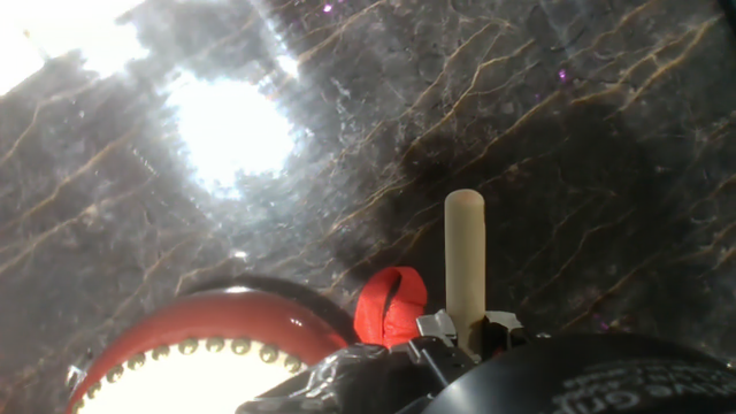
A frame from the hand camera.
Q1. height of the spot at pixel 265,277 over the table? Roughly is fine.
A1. 0 inches

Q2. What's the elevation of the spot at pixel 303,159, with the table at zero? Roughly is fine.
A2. 0 inches

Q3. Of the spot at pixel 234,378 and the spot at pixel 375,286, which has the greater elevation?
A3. the spot at pixel 234,378

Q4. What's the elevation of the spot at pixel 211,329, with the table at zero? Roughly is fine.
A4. 4 inches

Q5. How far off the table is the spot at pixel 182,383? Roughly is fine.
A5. 4 inches

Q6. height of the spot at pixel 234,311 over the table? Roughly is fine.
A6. 3 inches

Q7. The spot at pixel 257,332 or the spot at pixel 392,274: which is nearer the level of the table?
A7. the spot at pixel 392,274

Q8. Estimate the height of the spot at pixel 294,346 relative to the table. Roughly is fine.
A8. 4 inches

